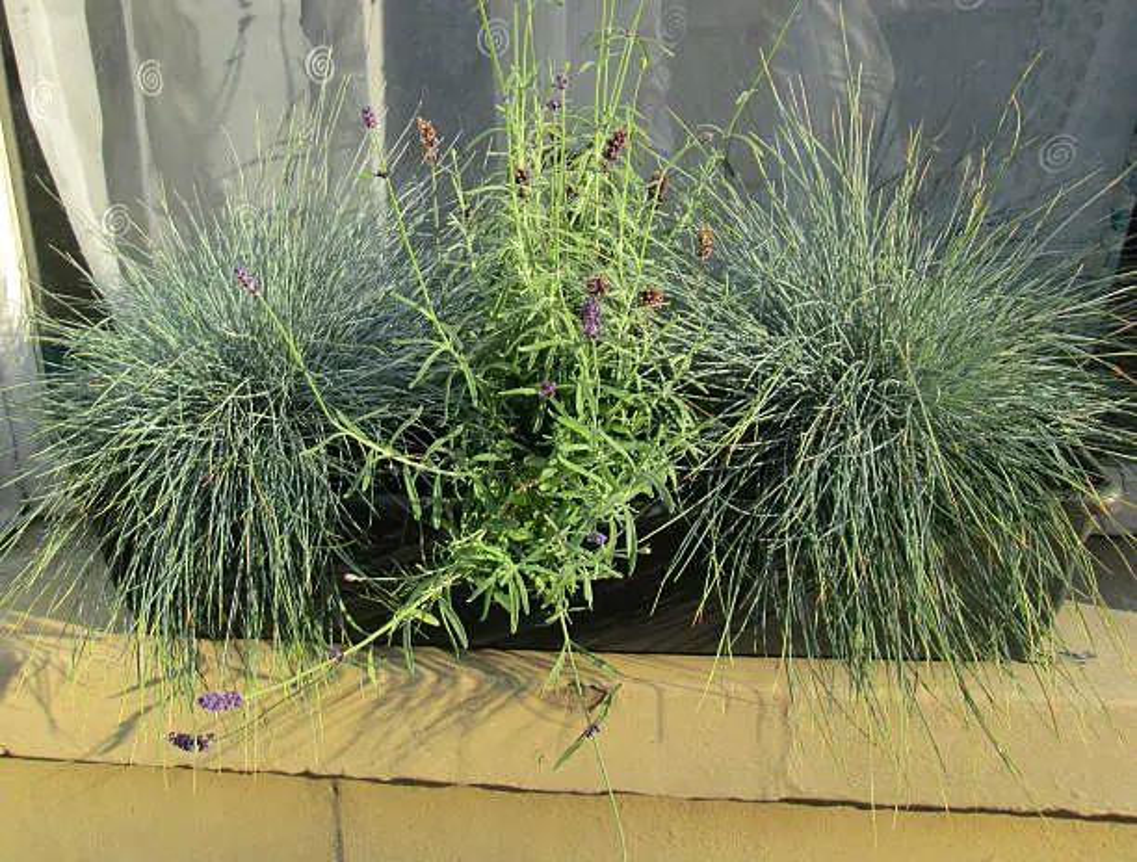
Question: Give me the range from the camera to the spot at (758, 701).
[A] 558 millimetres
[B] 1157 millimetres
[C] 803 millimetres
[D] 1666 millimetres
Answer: C

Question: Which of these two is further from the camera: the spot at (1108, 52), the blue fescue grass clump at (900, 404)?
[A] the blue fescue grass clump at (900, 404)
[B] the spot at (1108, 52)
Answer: B

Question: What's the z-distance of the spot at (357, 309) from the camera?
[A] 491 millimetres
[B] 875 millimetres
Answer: B

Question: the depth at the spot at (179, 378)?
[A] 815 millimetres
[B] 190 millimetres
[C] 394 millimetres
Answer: A

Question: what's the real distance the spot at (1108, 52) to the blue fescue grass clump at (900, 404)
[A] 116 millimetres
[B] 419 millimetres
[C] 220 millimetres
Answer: B

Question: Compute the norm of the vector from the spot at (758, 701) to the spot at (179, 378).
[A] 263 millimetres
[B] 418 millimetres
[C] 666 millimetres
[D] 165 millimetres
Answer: B

